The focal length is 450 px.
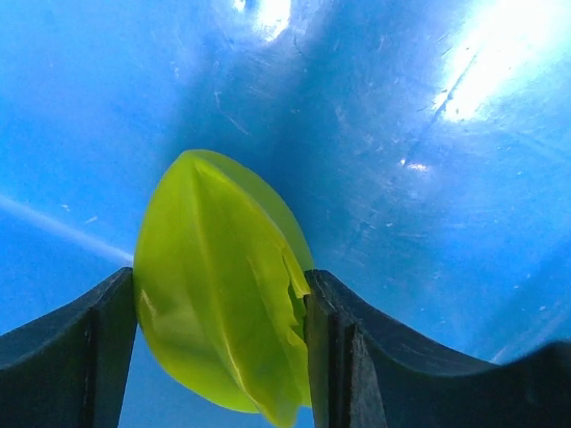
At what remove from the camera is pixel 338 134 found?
167 millimetres

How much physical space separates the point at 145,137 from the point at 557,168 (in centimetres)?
15.1

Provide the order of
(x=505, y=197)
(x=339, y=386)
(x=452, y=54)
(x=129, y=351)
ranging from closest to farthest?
(x=339, y=386) → (x=129, y=351) → (x=452, y=54) → (x=505, y=197)

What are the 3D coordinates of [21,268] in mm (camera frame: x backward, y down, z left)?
(-179, 23, 111)

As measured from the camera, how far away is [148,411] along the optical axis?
6.33 inches

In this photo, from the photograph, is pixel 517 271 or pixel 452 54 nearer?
pixel 452 54

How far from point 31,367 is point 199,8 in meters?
0.13

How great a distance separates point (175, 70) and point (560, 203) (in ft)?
0.48

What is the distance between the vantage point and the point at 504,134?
6.34 inches

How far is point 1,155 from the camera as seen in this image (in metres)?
0.18

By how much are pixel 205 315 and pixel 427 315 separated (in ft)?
0.35

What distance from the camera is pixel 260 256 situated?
13.3 cm

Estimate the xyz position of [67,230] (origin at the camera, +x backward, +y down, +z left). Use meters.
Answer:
(-0.198, 0.007, 0.100)

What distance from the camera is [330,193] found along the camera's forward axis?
0.583 feet

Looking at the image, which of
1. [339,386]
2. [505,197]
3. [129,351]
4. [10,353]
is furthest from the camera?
[505,197]

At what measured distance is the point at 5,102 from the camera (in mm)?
173

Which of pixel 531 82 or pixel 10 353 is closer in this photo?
pixel 10 353

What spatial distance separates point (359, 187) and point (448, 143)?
3.4cm

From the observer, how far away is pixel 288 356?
14.0 cm

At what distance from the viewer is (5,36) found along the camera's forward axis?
0.16 metres

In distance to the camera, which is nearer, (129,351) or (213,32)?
(129,351)

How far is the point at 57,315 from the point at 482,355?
0.594 ft

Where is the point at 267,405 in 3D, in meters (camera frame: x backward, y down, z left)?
(-0.137, 0.059, 0.006)
